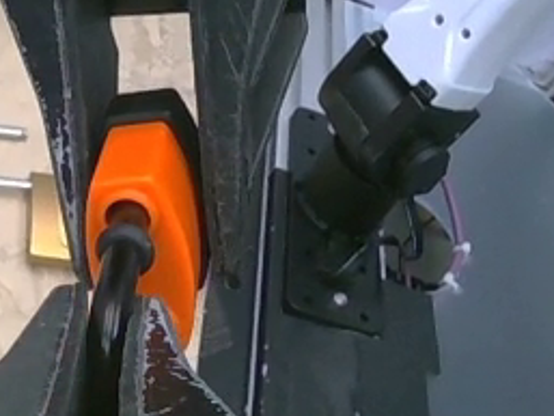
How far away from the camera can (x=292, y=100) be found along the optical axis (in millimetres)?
694

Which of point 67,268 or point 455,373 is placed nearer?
point 67,268

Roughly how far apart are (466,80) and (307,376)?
201 millimetres

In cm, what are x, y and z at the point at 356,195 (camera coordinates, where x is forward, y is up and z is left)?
(57.9, 0.9, -5.2)

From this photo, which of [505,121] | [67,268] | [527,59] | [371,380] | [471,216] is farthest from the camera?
[527,59]

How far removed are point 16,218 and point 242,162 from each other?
1.212ft

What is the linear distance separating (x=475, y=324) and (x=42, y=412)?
1.825ft

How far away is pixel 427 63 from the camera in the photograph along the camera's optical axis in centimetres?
50.0

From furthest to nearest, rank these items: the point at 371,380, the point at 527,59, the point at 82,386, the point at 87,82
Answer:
1. the point at 527,59
2. the point at 371,380
3. the point at 87,82
4. the point at 82,386

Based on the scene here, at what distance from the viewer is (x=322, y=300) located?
22.31 inches

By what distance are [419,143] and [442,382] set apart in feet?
0.529

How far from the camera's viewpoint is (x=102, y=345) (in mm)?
118

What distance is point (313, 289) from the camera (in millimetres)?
568

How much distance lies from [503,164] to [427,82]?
28.0 cm

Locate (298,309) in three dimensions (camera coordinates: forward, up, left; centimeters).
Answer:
(55.4, -6.5, -1.2)

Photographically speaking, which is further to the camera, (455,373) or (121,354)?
(455,373)

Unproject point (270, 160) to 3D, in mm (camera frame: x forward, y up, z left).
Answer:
(629, 35, 6)

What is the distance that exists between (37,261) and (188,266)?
360 millimetres

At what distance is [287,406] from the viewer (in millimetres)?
511

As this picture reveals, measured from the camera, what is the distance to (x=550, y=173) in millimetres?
780

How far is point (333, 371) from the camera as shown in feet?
1.773

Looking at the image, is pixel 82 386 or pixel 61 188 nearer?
pixel 82 386

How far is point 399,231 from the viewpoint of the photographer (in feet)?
2.067
